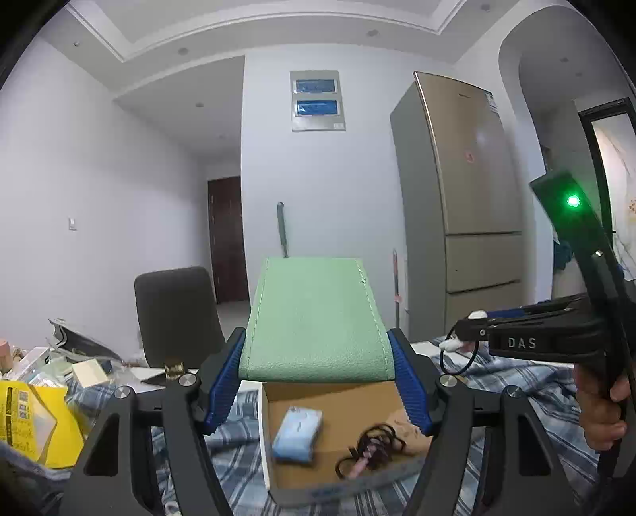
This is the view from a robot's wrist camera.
**Question:** distance from camera to the cardboard box located at <278, 468>?
**Answer:** Approx. 0.19 m

**Question:** Which one is closer up, the spot at pixel <220, 252> or the spot at pixel <354, 476>?
**Answer:** The spot at pixel <354, 476>

